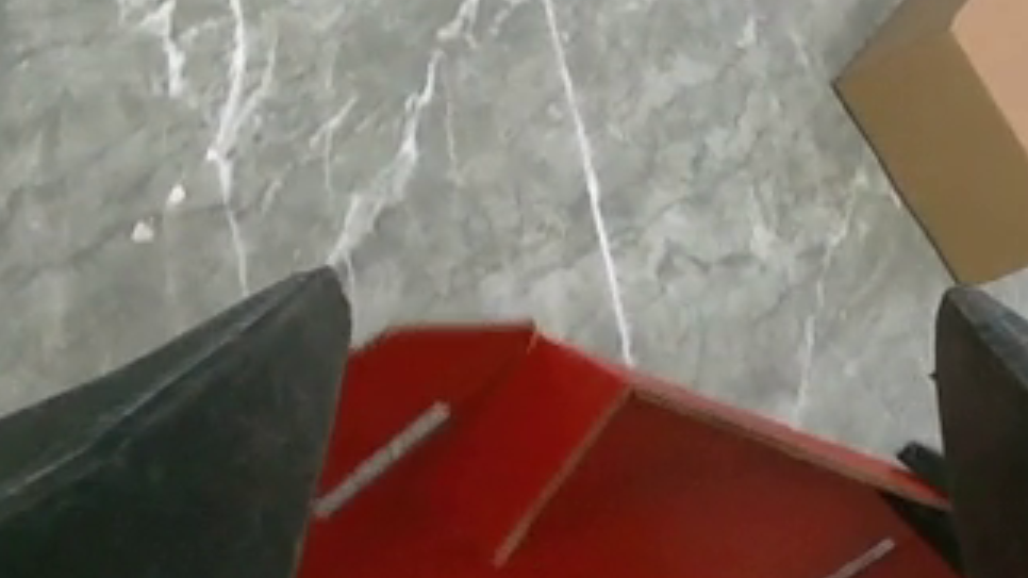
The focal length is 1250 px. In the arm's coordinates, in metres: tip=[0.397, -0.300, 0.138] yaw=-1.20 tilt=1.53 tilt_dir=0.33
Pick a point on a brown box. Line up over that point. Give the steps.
Brown box: at (994, 91)
Spot straight below the gripper: (164, 541)
Offset right in the image ≈ 0.215 m
Offset up in the image ≈ 0.197 m
Image right, in the arm's axes = (cos(yaw), sin(yaw)) = (cos(-1.20), sin(-1.20)) = (0.362, -0.932)
Image up, in the arm's axes = (-sin(yaw), cos(yaw)) = (0.932, 0.362)
Move = offset right × image right + offset up × image up = 0.215 × (0.362, -0.932) + 0.197 × (0.932, 0.362) = (0.261, -0.129) m
Goal = tip + move = (0.397, -0.300) + (0.261, -0.129) = (0.658, -0.429) m
Length of the move = √(0.261² + (-0.129)²) = 0.291 m
Lined up to begin with (within 0.02 m)? 0.291 ≥ 0.02, so no
